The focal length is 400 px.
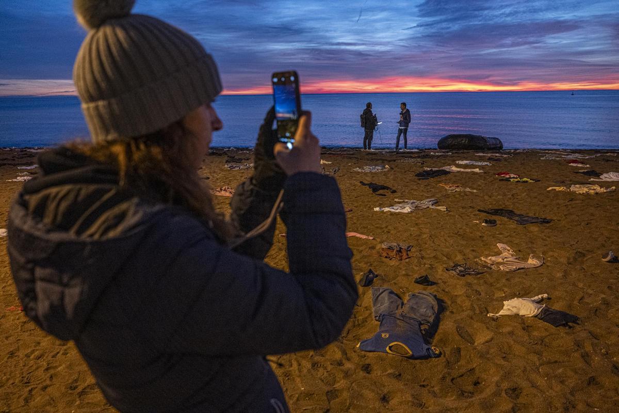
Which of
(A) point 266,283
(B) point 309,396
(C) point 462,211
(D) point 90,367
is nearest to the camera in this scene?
(A) point 266,283

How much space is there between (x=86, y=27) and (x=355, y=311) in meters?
4.70

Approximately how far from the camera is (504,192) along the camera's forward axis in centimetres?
1077

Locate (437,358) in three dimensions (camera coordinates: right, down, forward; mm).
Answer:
(1375, 1630, 4266)

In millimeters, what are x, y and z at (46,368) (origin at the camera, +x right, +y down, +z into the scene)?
(-2813, 1733, 4246)

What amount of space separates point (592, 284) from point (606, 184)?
23.3 feet

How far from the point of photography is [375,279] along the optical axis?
6.04 metres

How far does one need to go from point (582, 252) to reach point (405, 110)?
47.4ft

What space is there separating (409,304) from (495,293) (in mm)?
1375

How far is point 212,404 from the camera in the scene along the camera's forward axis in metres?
1.13

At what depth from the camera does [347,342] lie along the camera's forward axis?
4.62m

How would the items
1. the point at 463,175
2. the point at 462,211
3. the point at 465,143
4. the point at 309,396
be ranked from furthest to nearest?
the point at 465,143 > the point at 463,175 > the point at 462,211 > the point at 309,396

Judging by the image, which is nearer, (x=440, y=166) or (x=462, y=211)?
(x=462, y=211)

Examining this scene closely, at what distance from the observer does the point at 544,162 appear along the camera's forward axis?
15.2 m

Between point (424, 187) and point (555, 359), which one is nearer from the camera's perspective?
point (555, 359)

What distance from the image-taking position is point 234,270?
907mm

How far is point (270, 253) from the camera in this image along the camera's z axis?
7156 millimetres

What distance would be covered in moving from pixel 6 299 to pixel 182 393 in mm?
6098

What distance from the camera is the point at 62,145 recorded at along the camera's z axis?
1082 mm

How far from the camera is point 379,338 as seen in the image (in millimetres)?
4504

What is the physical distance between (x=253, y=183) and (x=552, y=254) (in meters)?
6.73

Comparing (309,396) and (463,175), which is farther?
(463,175)

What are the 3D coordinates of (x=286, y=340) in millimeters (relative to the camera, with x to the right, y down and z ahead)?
(-56, 328, 974)
